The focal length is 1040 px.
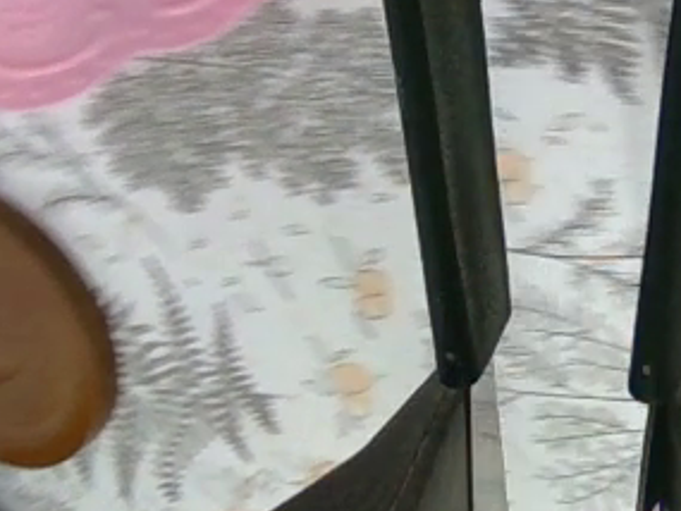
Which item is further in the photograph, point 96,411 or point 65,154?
point 96,411

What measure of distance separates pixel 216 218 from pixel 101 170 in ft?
0.14

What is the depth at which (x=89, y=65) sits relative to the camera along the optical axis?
0.31 meters

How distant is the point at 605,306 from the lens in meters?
0.28

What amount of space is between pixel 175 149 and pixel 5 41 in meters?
0.06

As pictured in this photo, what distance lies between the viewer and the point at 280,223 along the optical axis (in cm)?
32.3

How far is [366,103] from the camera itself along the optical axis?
0.29 m

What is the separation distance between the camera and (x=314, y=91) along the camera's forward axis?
298 millimetres

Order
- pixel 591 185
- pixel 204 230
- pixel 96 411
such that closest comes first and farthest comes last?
pixel 591 185 < pixel 204 230 < pixel 96 411

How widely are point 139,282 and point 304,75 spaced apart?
4.09 inches

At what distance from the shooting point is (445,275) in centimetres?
12.4

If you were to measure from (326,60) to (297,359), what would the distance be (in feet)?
0.33

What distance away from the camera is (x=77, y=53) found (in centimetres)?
31.5

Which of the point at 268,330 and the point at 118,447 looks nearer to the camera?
the point at 268,330

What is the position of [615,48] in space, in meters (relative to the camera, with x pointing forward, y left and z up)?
(0.247, -0.067, 0.051)

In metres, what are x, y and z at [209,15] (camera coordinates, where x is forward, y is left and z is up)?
(0.281, 0.032, 0.062)

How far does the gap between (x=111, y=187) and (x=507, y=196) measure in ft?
0.45

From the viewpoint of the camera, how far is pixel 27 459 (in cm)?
41.5

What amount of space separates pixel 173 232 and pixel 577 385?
5.42 inches

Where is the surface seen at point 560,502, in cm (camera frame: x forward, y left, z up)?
(31.1, -6.7, -7.6)

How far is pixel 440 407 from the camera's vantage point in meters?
0.12

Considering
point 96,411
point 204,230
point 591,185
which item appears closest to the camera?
point 591,185

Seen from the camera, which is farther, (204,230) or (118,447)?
(118,447)
